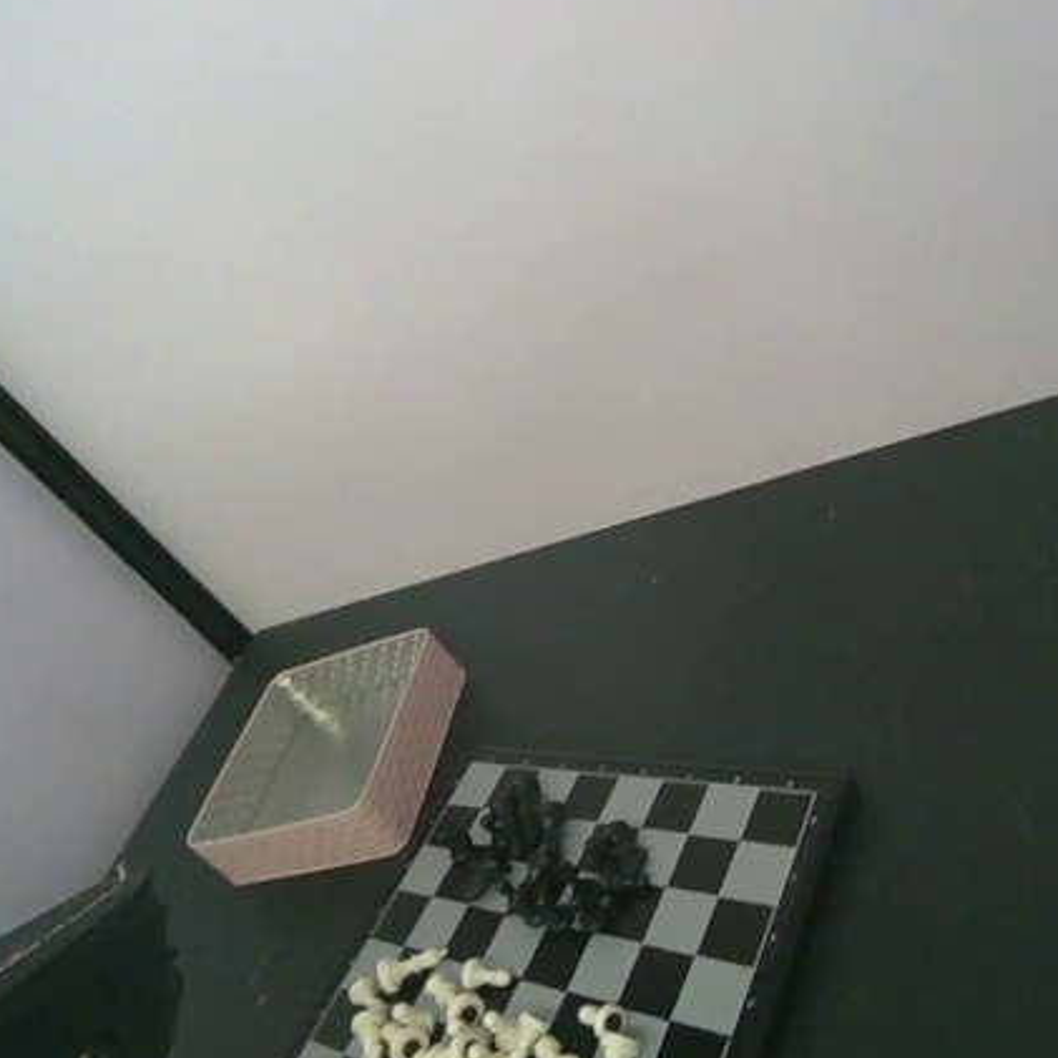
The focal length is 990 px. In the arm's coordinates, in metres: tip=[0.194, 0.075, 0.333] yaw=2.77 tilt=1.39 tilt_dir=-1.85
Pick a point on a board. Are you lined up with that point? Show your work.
Board: at (697, 958)
Where the gripper would land if it went straight down: below the picture
Offset right in the picture: about -0.129 m
Offset up in the picture: about 0.203 m
Picture right, in the arm's axes = (cos(yaw), sin(yaw)) = (cos(2.77), sin(2.77)) = (-0.932, 0.363)
Picture up, in the arm's axes = (-sin(yaw), cos(yaw)) = (-0.363, -0.932)
Move = offset right * picture right + offset up * picture up = -0.129 * (-0.932, 0.363) + 0.203 * (-0.363, -0.932) = (0.047, -0.236) m
Goal = tip + move = (0.194, 0.075) + (0.047, -0.236) = (0.241, -0.161) m
Length of the move = sqrt(0.047^2 + (-0.236)^2) = 0.241 m
Lined up (within 0.02 m)? 0.241 >= 0.02, so no
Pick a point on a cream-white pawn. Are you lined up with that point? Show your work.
Cream-white pawn: at (619, 1049)
Where the gripper would land if it went straight down: below the picture
Offset right in the picture: about -0.164 m
Offset up in the picture: about 0.162 m
Picture right, in the arm's axes = (cos(yaw), sin(yaw)) = (cos(2.77), sin(2.77)) = (-0.932, 0.363)
Picture up, in the arm's axes = (-sin(yaw), cos(yaw)) = (-0.363, -0.932)
Move = offset right * picture right + offset up * picture up = -0.164 * (-0.932, 0.363) + 0.162 * (-0.363, -0.932) = (0.094, -0.211) m
Goal = tip + move = (0.194, 0.075) + (0.094, -0.211) = (0.288, -0.136) m
Length of the move = sqrt(0.094^2 + (-0.211)^2) = 0.231 m
Lined up (within 0.02 m)? 0.231 >= 0.02, so no
